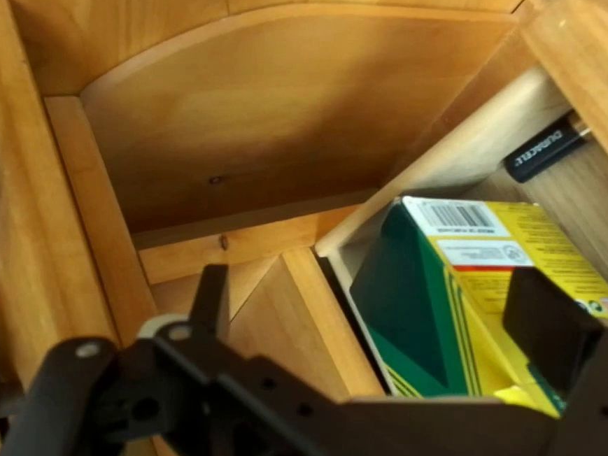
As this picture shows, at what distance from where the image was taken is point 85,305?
14.2 cm

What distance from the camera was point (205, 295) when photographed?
0.132 meters

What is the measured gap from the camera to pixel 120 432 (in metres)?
0.111

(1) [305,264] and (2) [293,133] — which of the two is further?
(2) [293,133]

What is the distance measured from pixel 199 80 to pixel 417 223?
14.5 cm

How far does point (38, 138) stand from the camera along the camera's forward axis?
0.542 feet

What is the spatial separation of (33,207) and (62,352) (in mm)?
66

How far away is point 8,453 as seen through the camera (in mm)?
78

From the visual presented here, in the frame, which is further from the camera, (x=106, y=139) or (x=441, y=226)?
(x=106, y=139)

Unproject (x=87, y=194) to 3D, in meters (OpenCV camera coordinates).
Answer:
(-0.099, -0.016, 0.228)

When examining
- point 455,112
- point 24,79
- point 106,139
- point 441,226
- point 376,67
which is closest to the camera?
point 24,79

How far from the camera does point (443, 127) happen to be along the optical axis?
44.1cm

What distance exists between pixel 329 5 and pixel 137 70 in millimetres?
111

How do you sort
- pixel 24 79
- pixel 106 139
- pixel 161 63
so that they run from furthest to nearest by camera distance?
pixel 106 139 → pixel 161 63 → pixel 24 79

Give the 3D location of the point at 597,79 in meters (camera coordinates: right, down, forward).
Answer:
(0.089, -0.045, 0.163)

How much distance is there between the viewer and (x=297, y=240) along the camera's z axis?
0.870 feet

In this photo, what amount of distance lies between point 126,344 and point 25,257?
2.74 inches

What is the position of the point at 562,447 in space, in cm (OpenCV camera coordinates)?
(3.7, 3.2, 7.7)

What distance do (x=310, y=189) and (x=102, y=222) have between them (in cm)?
24.2

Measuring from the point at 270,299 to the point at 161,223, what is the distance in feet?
0.492

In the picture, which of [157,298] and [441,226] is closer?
[441,226]

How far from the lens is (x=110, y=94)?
10.07 inches

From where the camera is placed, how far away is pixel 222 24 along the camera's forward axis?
258mm
